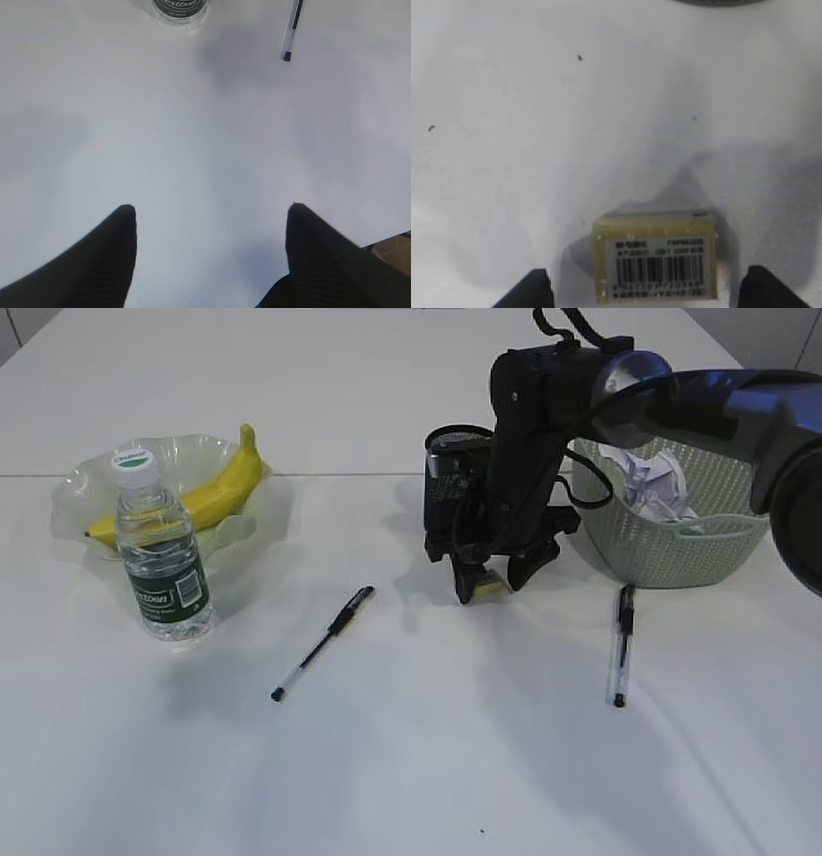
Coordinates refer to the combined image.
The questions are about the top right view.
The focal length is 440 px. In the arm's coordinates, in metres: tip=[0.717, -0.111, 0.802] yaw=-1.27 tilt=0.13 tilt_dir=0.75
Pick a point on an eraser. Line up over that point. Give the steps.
Eraser: at (656, 263)
Going straight down, the gripper lands at: (643, 280)
Error right in the picture ≈ 0.004 m
Error up in the picture ≈ 0.009 m
Picture right, in the arm's axes = (cos(yaw), sin(yaw)) = (cos(-1.27), sin(-1.27)) = (0.296, -0.955)
Picture up, in the arm's axes = (-sin(yaw), cos(yaw)) = (0.955, 0.296)
Move = error right * picture right + error up * picture up = 0.004 * (0.296, -0.955) + 0.009 * (0.955, 0.296) = (0.010, -0.001) m
New position = tip + move = (0.717, -0.111) + (0.010, -0.001) = (0.727, -0.112) m
Distance to move = sqrt(0.010^2 + (-0.001)^2) = 0.010 m
Already lined up (within 0.02 m)? 0.010 < 0.02, so yes
